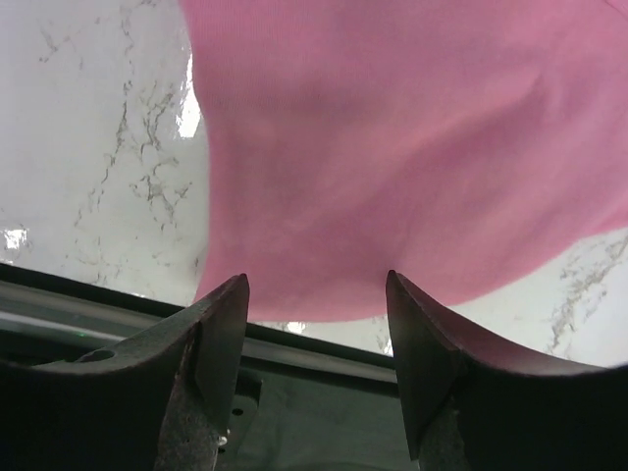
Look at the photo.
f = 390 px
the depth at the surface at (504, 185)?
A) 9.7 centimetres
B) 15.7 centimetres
B
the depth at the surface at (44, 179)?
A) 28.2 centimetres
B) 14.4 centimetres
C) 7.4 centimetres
B
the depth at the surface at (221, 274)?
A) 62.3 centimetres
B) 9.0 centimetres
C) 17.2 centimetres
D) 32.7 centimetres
C
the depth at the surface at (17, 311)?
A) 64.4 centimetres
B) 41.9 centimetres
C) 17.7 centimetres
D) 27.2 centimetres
C
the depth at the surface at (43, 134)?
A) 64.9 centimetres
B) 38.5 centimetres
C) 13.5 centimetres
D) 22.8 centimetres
C
